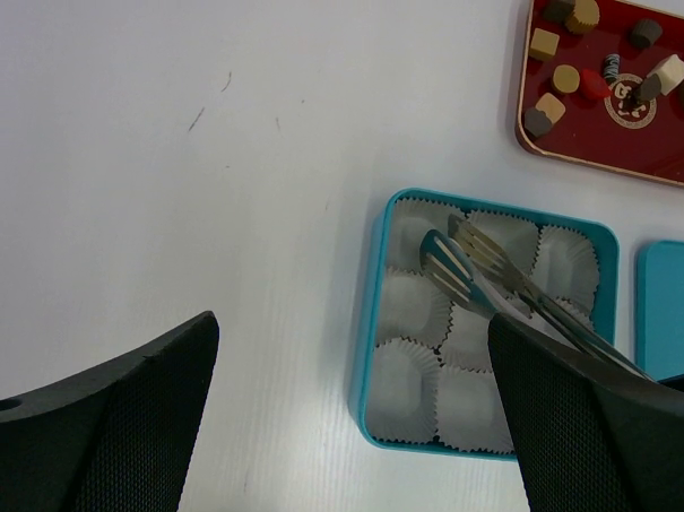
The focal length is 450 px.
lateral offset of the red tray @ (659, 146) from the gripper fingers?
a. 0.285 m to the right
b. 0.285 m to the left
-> a.
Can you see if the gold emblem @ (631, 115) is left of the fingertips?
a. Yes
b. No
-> b.
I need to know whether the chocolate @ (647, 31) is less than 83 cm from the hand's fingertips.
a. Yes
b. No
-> a.
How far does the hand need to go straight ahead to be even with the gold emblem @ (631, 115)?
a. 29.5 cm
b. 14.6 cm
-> a.
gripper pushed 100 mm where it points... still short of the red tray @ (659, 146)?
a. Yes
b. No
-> a.
